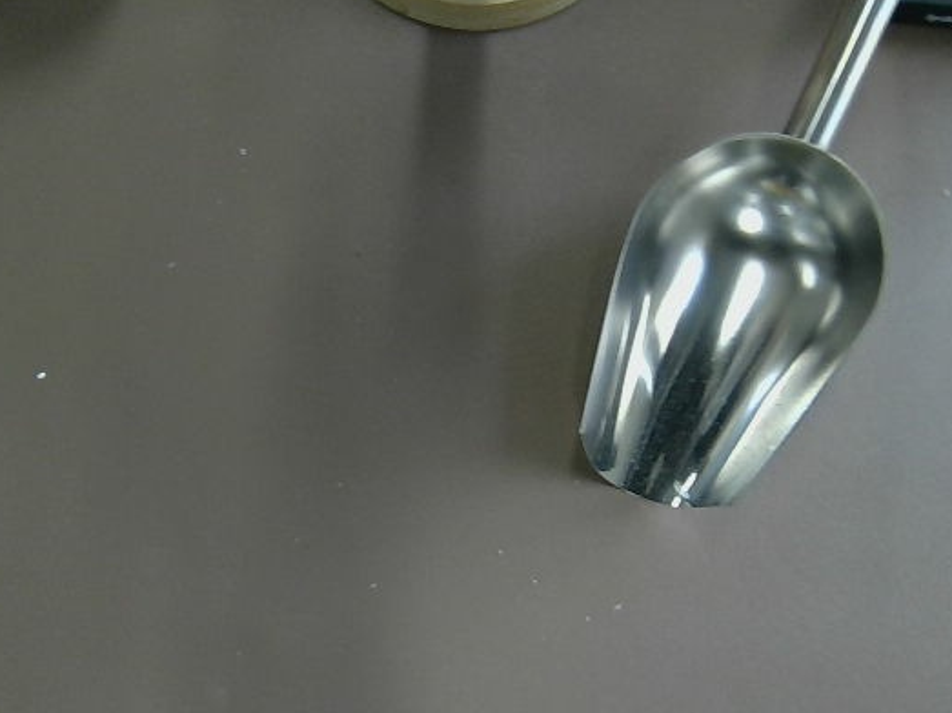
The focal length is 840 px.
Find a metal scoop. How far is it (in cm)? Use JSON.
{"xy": [750, 262], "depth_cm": 33.3}
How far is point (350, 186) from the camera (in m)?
0.359
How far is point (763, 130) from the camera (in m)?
0.364
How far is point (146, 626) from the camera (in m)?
0.347
